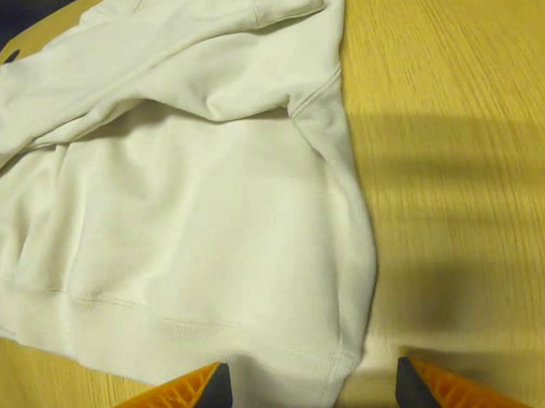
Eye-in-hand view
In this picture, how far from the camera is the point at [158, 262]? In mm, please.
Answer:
Approx. 192 mm
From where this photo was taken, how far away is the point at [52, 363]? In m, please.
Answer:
Approx. 0.198 m
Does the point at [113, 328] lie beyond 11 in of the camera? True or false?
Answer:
False
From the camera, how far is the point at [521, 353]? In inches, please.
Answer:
Approx. 4.9 in
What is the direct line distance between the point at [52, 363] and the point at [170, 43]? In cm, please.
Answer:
Approx. 31.9 cm
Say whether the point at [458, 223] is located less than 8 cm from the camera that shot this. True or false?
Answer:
False
